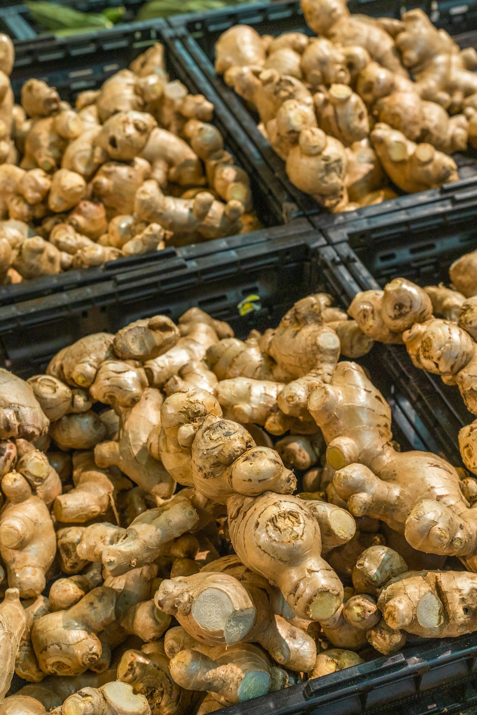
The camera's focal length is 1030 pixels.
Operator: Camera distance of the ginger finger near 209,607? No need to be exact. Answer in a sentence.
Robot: I'd say 57 centimetres.
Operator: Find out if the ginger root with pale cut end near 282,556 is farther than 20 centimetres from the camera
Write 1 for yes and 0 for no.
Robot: 1
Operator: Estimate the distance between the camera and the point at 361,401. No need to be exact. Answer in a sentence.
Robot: It's 68 centimetres away.
